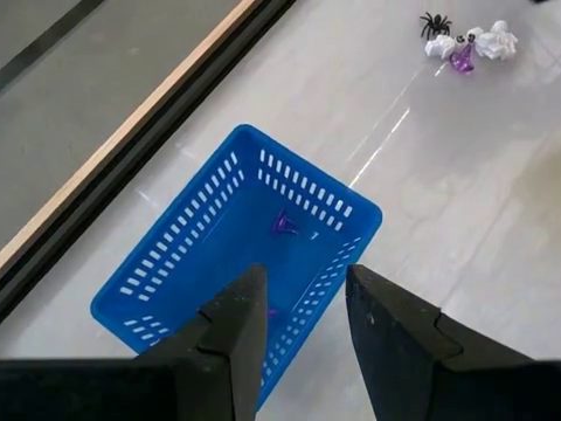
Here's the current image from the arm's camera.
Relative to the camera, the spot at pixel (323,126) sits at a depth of 32 centimeters.
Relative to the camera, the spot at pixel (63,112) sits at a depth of 129 centimeters.
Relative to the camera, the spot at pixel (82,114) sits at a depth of 128 centimeters.
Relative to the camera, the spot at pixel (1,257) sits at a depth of 27 centimeters.
